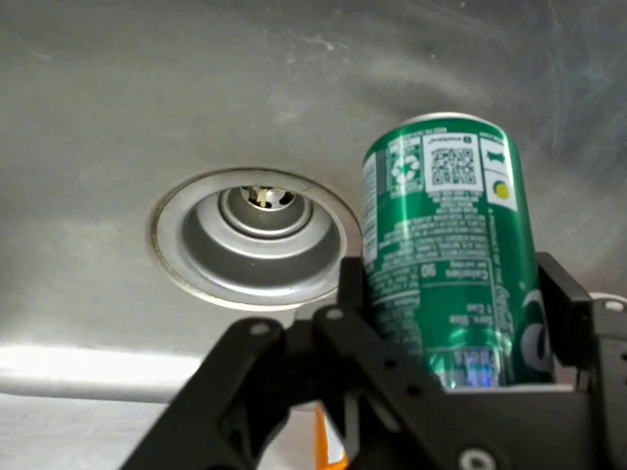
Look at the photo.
Input: Can you tell if the green can seen at (x=452, y=254) is closer to the camera than the drain seen at (x=255, y=238)? (yes/no)
Output: Yes
Input: Distance from the spot at (x=87, y=46) to the drain seen at (x=255, y=238) in cm? Just the number.
Output: 15.8
Input: So how far is the spot at (x=586, y=98) from the green can seen at (x=452, y=254) in cm? Just the number.
Output: 11.6
Input: How far from the camera would you say the spot at (x=586, y=98) is in cm? Just the number.
Output: 19.2
Input: Estimate the distance from the camera to the spot at (x=127, y=395). I need it in cm. Just the number.
Output: 32.1
Input: The spot at (x=95, y=87) — depth in cm? Just the number.
Output: 19.5
